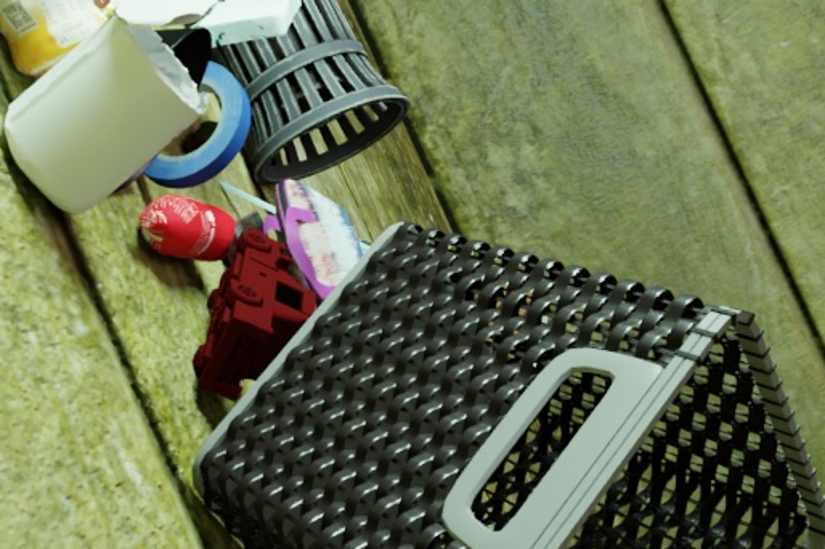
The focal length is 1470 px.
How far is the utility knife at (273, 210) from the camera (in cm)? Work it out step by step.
Edge pixels: (220, 186), (367, 242)
Actual size across the line of sight ≈ 13.7 cm
Apparent size = sqrt((367 - 220)^2 + (242 - 186)^2) = 157 px
Distance = focal length * actual size / apparent size = 1470 * 13.7 / 157 = 128.3 cm
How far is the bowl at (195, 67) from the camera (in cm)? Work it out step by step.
Edge pixels: (196, 27), (167, 187)
Actual size across the line of sight ≈ 10.6 cm
Apparent size = sqrt((196 - 167)^2 + (187 - 27)^2) = 163 px
Distance = focal length * actual size / apparent size = 1470 * 10.6 / 163 = 95.6 cm
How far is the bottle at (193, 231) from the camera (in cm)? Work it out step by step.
Edge pixels: (139, 217), (234, 241)
Actual size across the line of sight ≈ 6.7 cm
Apparent size = sqrt((234 - 139)^2 + (241 - 217)^2) = 98 px
Distance = focal length * actual size / apparent size = 1470 * 6.7 / 98 = 100.5 cm
